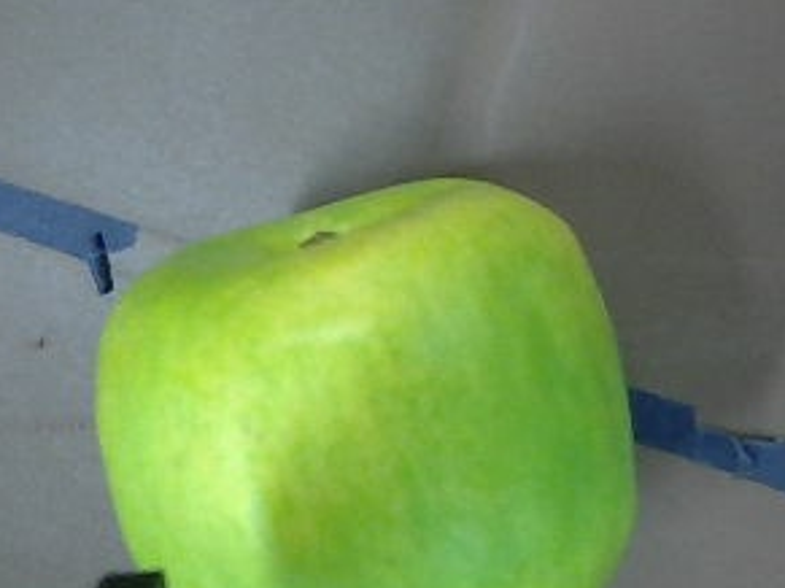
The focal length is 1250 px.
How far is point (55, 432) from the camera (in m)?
0.236
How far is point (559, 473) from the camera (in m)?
0.165
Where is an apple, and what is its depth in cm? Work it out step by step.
Location: (365, 414)
Endpoints: (123, 530), (623, 383)
Span in the image = √((623 - 123)² + (530 - 383)²) = 521 px
True span ≈ 7.1 cm
Distance = focal length · true span / span in the image = 1250 · 7.1 / 521 = 17.0 cm
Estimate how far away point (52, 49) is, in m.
0.225
